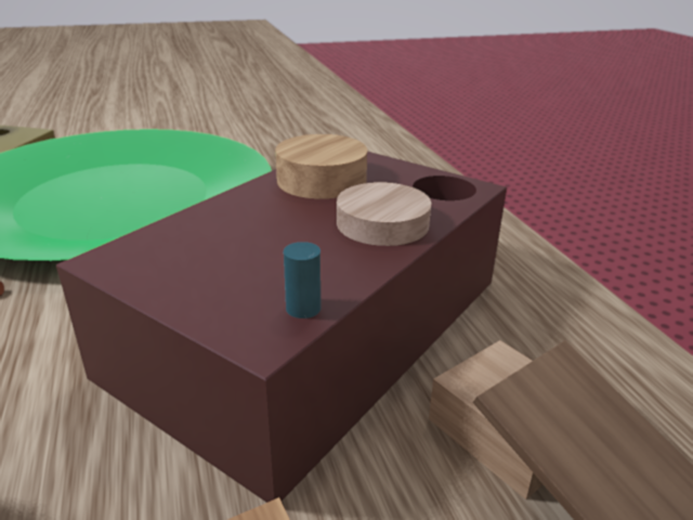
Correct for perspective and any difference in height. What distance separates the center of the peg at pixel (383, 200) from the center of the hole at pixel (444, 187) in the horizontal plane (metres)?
0.055

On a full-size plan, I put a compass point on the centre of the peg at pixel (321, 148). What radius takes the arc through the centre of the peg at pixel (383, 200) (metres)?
0.059

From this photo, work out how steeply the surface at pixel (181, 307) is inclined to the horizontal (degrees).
0

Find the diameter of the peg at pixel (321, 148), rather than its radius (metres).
0.048

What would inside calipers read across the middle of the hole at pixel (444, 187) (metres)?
0.033

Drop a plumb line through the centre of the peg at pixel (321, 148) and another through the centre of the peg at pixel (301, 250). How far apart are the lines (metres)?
0.119

